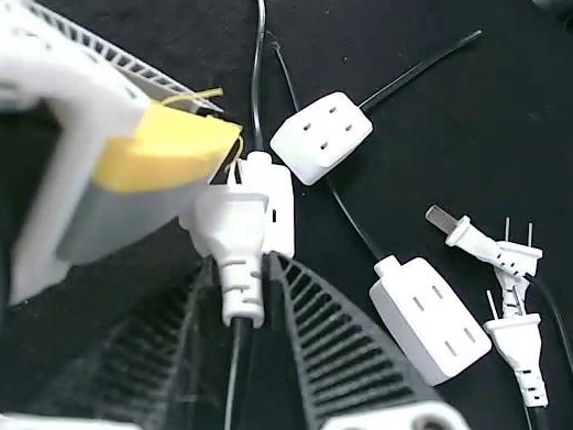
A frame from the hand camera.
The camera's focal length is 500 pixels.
0.06 m — is the white plug at x=231, y=231 closer than that to the camera?
Answer:
No.
How far off is the point at x=524, y=147 from whoever took this picture?
Answer:
Around 0.297 m.
I want the depth gap: how far behind the point at x=393, y=426 is the point at x=547, y=127?
Answer:
Around 0.236 m.
Estimate how far from the lens the point at x=409, y=108 is.
Answer:
Around 0.286 m.
Of the point at x=142, y=168 and the point at x=396, y=77, which is a longer way from the camera?
Answer:
The point at x=396, y=77.
